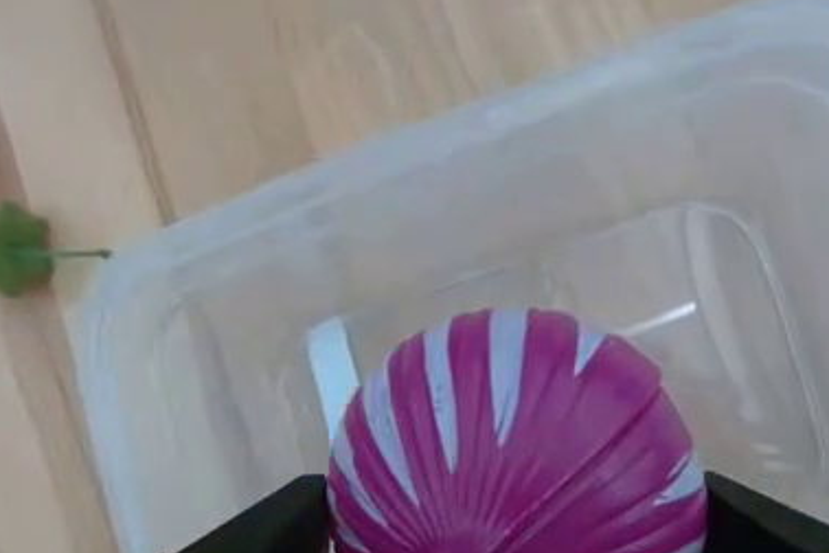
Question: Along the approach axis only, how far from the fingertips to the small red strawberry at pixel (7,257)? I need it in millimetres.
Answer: 108 mm

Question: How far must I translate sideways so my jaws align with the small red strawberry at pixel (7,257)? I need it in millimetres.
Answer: Left: 135 mm

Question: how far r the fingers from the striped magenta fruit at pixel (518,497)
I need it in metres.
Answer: 0.023 m

